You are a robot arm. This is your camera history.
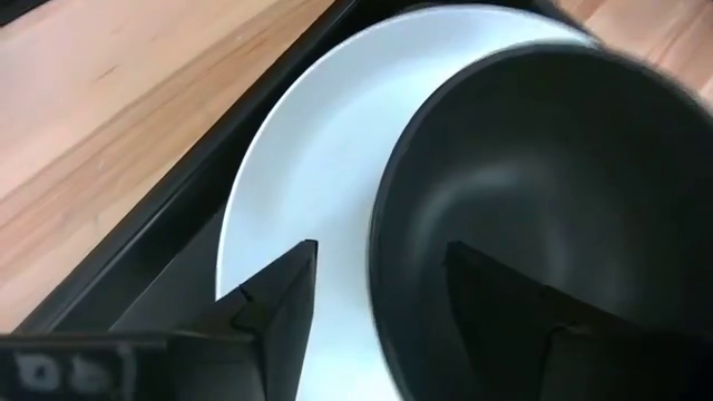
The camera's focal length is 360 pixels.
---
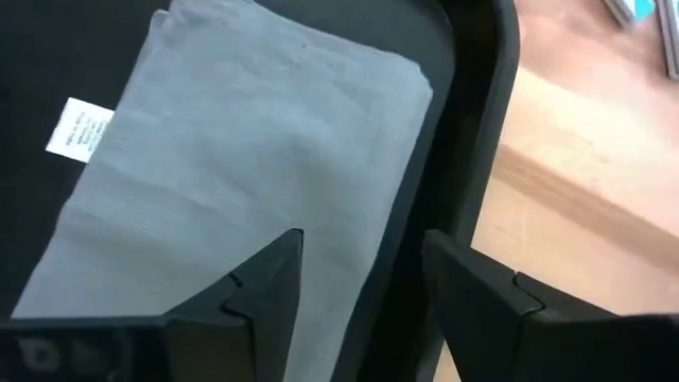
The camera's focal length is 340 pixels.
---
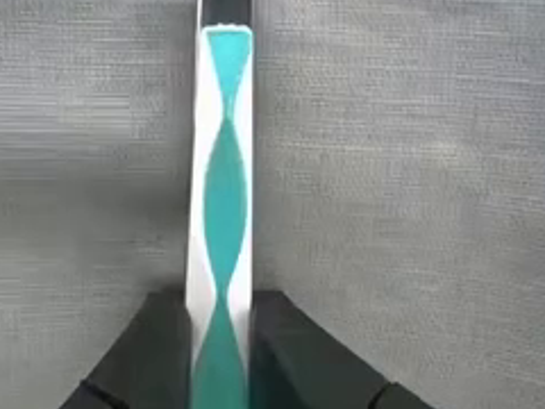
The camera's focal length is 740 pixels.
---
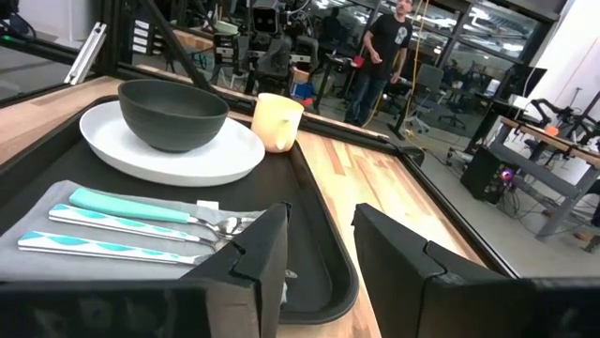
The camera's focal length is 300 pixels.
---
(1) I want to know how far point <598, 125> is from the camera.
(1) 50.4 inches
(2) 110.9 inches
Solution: 2
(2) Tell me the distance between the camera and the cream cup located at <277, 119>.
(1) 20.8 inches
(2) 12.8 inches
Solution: 1
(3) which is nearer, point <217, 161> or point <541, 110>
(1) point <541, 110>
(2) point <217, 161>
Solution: 2
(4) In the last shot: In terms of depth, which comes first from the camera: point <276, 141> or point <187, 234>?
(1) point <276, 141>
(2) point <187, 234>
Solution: 2
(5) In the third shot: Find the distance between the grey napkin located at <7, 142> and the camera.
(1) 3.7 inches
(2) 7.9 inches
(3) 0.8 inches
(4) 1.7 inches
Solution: 1
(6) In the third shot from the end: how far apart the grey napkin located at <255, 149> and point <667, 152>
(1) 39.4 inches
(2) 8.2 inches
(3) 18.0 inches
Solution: 2
